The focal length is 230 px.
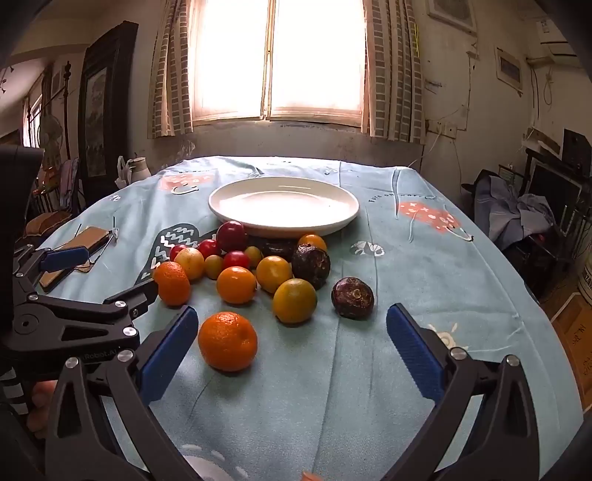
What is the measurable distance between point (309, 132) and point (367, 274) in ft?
3.685

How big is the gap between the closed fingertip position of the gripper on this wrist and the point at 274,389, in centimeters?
7.3

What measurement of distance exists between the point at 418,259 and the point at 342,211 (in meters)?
0.167

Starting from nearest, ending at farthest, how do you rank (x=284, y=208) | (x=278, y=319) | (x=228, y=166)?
(x=278, y=319) → (x=284, y=208) → (x=228, y=166)

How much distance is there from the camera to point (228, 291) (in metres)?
0.207

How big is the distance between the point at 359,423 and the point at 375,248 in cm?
23.3

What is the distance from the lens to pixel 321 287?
0.242 meters

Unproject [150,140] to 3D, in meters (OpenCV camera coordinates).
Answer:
(-1.020, -0.725, 1.274)

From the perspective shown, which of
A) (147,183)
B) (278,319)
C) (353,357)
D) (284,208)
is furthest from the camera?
(147,183)

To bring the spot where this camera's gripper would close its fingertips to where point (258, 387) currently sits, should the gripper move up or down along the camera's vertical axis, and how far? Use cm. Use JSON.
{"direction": "down", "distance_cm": 6.9}

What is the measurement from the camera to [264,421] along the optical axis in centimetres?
11.5

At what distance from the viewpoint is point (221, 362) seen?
0.449 feet

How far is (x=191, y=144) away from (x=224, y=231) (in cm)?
127.5

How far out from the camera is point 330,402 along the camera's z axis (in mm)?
129

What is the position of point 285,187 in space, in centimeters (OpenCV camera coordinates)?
(-1.6, -11.7, 48.3)

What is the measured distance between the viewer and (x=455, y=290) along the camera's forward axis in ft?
0.703

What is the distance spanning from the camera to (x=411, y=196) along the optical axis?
48.2 cm

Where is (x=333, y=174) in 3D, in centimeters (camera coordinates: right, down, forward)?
(11.0, -18.4, 59.2)

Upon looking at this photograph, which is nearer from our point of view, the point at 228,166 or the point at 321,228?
the point at 321,228

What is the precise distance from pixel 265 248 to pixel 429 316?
0.205m

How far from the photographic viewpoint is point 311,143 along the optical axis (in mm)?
1197

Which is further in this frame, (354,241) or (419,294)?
(354,241)

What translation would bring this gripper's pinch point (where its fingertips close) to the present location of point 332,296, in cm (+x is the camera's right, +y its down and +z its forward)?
(3.7, 1.6, 8.5)

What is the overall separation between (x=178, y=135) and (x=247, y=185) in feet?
3.734

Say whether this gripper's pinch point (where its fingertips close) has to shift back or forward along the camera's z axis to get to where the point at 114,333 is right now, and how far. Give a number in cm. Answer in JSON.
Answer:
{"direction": "back", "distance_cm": 5.1}

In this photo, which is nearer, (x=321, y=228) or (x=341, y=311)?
(x=341, y=311)

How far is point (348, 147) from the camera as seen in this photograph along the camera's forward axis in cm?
117.5
